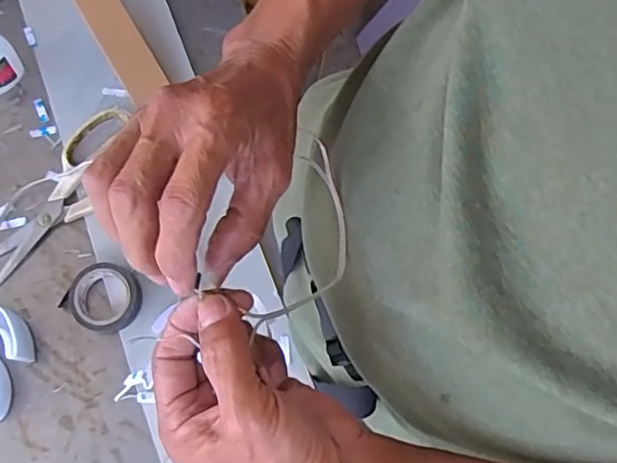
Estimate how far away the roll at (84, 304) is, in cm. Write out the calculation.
Endpoints: (125, 268), (86, 328)
Physical span ≈ 6.2 cm
Apparent span = √((125 − 86)² + (328 − 268)²) = 72 px
Focal length ≈ 600 px
Distance = focal length × physical span / apparent span = 600 × 6.2 / 72 = 51.7 cm
